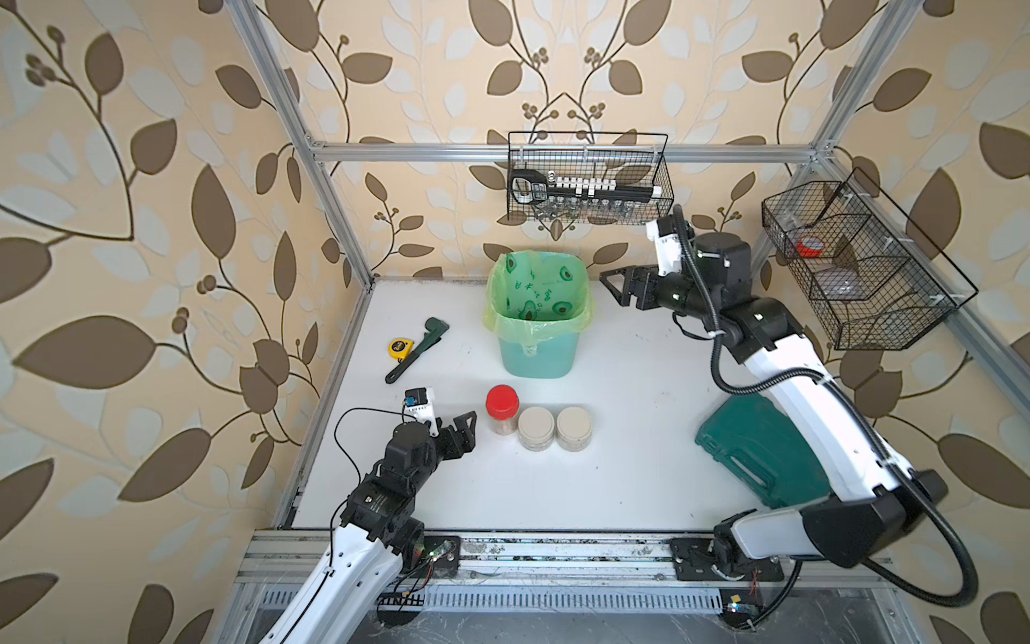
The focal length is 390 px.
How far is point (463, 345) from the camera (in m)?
1.07
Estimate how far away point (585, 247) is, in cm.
116.9
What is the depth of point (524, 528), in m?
0.80
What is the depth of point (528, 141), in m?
0.93
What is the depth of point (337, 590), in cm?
49.7
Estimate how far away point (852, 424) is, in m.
0.43
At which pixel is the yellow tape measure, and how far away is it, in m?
(399, 348), 1.041 m
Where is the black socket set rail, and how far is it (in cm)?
(526, 185), 86.3 cm
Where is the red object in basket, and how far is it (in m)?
(804, 251), 0.824 m
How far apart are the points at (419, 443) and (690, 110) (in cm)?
87.8
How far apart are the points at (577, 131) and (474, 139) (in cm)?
24.0
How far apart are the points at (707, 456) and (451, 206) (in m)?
0.88
